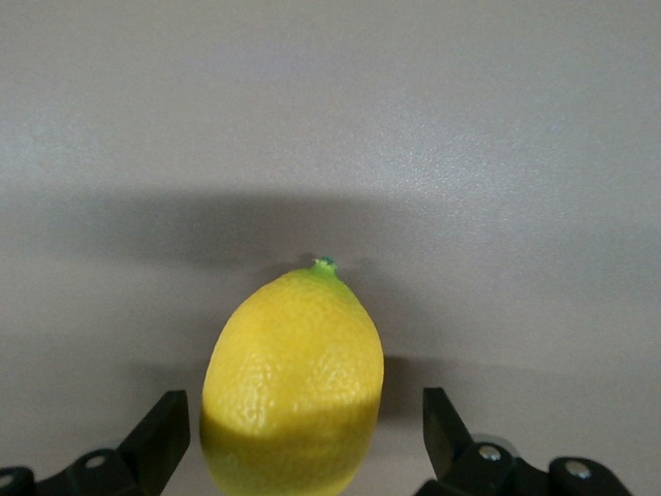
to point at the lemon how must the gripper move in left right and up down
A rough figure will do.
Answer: 0 inches to the left / 1 inch up
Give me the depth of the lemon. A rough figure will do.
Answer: 5 inches
